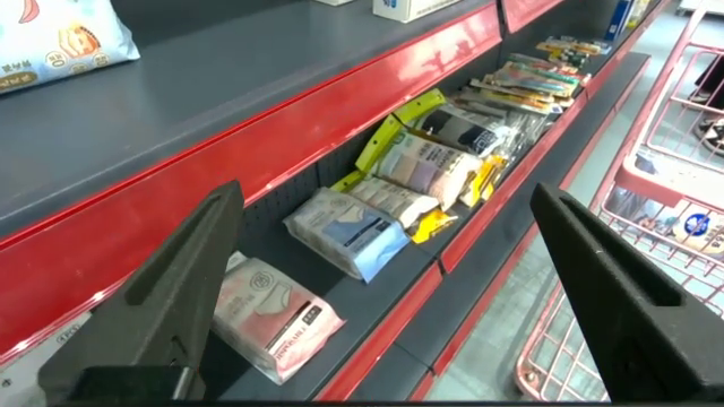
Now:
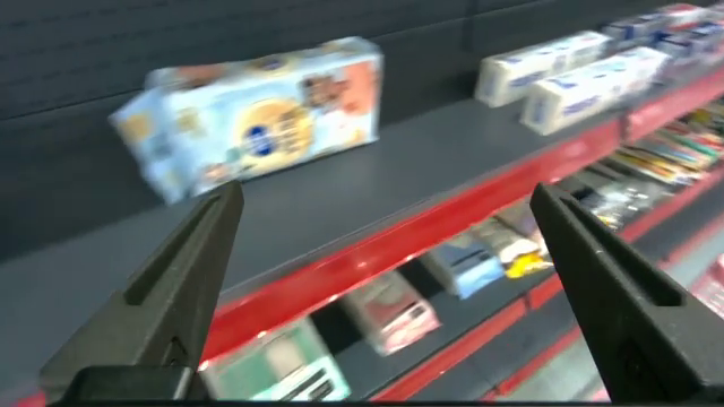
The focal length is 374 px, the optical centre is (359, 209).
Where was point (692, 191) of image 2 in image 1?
[567, 119]
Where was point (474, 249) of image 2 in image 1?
[370, 219]
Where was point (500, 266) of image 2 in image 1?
[403, 232]
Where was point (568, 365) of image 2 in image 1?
[495, 320]
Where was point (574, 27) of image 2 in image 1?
out of view
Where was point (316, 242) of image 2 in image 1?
out of view
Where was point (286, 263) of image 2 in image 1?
out of view
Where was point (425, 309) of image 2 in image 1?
[322, 307]
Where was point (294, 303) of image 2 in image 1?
out of view
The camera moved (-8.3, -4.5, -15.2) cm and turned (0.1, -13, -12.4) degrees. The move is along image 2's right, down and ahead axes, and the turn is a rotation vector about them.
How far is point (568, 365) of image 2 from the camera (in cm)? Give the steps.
In image 1: (495, 320)
Lens distortion: small
Corrected for the turn = (495, 320) rotated by (-0.1, 13, 12.4) degrees = (569, 372)
Parallax in y = 372 - 365 = 7 px, too small to triangulate
Depth by eye: about 116.1 cm
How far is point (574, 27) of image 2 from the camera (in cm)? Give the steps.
In image 1: out of view, so can't triangulate
Depth by eye: about 74.5 cm
